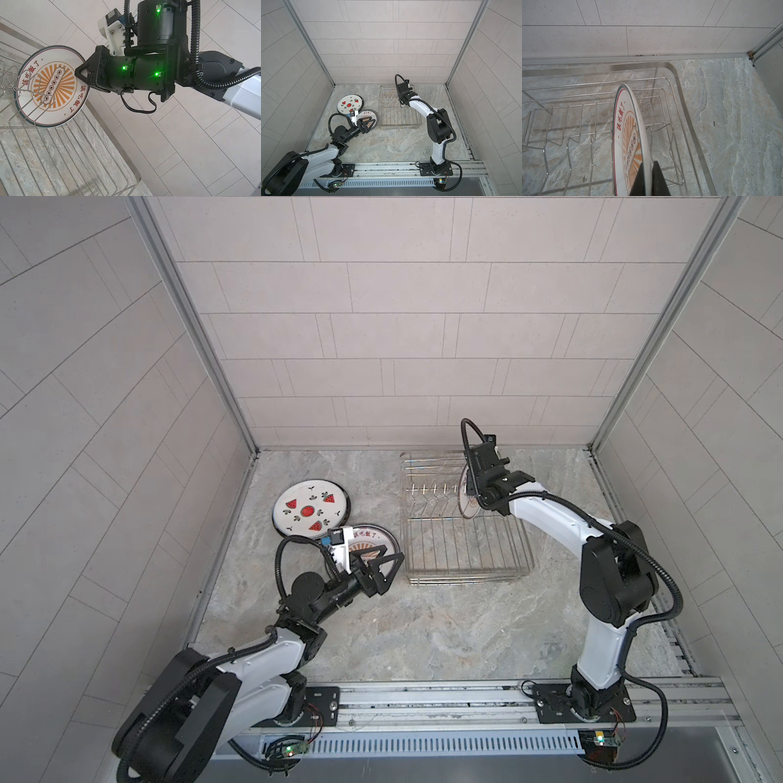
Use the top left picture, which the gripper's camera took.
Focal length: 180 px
depth at the point at (77, 79): 38.9 cm
distance from camera to the plate @ (50, 89): 38.5 cm
the point at (100, 70) depth from viewpoint: 30.9 cm
the point at (231, 117) depth: 74.1 cm
far object the point at (51, 103) vs the point at (98, 130): the point at (98, 130)
